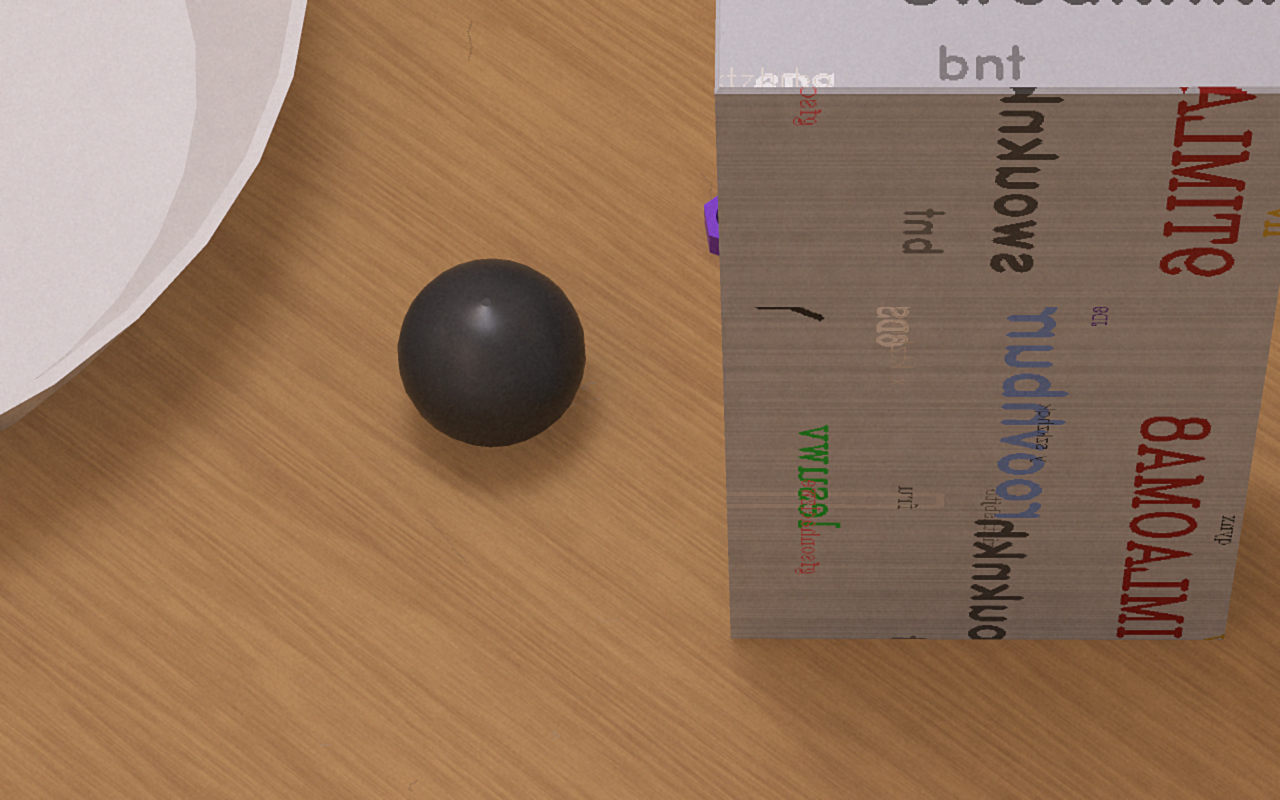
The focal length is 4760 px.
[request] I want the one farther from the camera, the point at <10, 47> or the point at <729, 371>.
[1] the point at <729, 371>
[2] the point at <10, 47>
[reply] 2
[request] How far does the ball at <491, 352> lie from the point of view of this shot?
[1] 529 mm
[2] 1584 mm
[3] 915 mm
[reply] 3
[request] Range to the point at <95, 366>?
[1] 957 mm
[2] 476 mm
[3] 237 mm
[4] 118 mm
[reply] 1
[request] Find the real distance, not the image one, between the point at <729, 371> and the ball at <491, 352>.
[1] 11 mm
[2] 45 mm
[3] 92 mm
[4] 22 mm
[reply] 3
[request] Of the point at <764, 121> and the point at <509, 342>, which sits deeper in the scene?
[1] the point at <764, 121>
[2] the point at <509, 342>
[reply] 2
